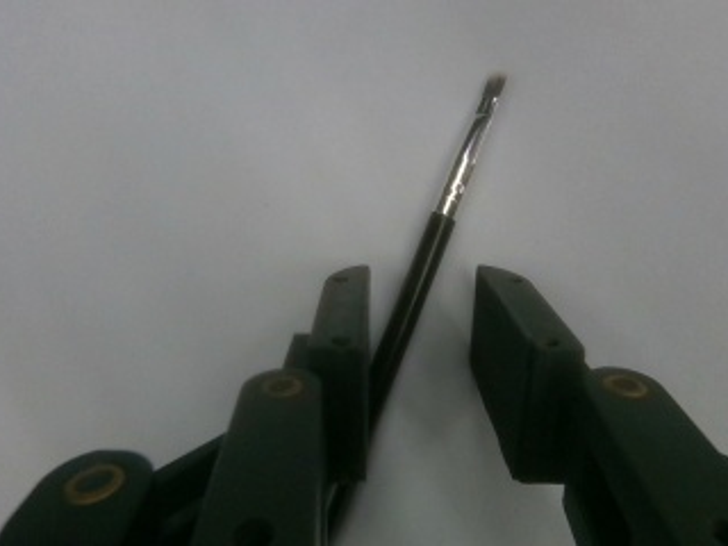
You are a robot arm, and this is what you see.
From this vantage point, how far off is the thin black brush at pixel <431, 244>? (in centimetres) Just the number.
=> 11.0
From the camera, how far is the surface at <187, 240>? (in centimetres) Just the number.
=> 11.4
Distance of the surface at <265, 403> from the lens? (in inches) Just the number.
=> 2.5
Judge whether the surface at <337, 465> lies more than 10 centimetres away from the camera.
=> No.
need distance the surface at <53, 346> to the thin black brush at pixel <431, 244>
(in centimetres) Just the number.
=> 8.9
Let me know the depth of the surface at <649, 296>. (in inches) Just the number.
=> 4.3
